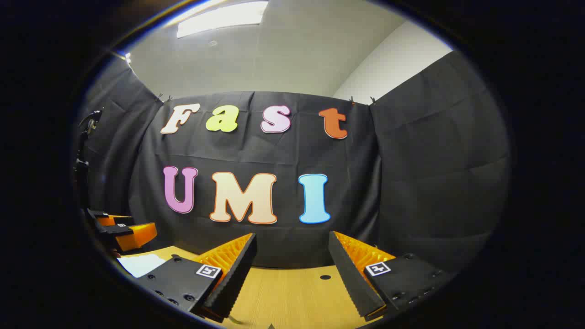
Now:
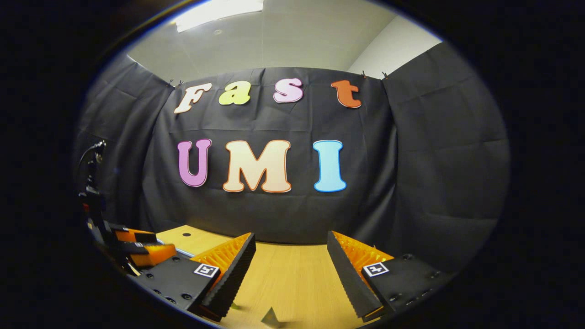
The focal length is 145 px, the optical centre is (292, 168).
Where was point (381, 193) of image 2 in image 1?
[364, 222]
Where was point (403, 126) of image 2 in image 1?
[388, 155]
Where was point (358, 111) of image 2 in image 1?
[344, 141]
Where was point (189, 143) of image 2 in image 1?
[175, 169]
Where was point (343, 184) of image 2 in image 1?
[327, 216]
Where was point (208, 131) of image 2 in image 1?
[194, 159]
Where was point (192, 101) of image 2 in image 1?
[179, 122]
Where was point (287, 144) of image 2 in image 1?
[273, 178]
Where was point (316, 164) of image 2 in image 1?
[302, 197]
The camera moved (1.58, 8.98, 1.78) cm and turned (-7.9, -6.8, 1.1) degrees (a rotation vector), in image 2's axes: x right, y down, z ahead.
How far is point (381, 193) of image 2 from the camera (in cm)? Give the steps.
Match in image 1: (364, 222)
Lens distortion: too large to triangulate
Depth by eye ≈ 72.1 cm
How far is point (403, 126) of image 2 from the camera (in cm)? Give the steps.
Match in image 1: (388, 155)
Lens distortion: too large to triangulate
Depth by eye ≈ 68.7 cm
